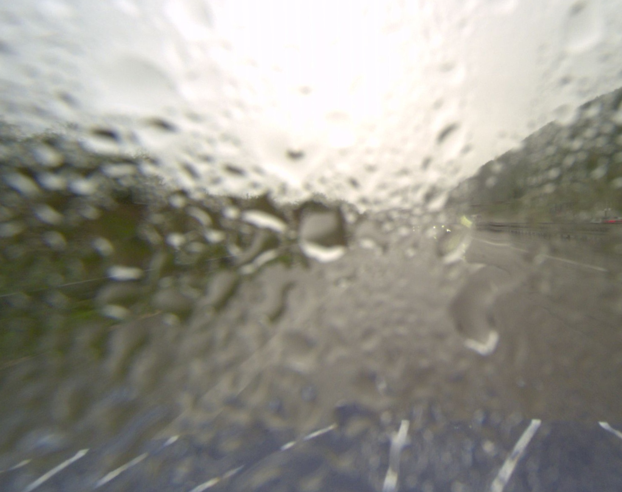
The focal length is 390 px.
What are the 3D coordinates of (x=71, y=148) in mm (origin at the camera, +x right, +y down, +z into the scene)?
(-8732, -3811, 17438)

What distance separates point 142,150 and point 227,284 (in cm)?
1261

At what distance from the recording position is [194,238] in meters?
20.2

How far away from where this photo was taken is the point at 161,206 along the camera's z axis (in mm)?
22386

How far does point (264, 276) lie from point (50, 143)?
1024 cm

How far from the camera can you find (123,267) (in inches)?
561

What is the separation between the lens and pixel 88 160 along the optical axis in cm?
1898

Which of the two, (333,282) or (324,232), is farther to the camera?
(324,232)

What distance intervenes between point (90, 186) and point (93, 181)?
0.28 m

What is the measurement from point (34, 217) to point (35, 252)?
2513mm

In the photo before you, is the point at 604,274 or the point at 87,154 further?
the point at 87,154

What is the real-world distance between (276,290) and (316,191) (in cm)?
4300

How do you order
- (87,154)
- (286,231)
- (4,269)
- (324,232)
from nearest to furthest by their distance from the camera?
(4,269)
(87,154)
(286,231)
(324,232)

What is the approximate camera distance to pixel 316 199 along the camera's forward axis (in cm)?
5095

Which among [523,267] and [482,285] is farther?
[523,267]

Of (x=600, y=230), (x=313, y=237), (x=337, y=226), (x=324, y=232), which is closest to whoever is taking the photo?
(x=600, y=230)

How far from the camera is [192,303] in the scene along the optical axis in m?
9.74

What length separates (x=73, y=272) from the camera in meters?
12.5

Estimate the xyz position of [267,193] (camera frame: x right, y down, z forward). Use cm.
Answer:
(-491, -699, 5384)

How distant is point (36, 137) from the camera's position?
1742cm

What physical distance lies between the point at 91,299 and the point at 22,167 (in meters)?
10.9

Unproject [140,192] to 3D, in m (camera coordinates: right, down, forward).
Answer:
(-7.83, -2.70, 21.44)

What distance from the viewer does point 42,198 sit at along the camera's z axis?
1653 centimetres
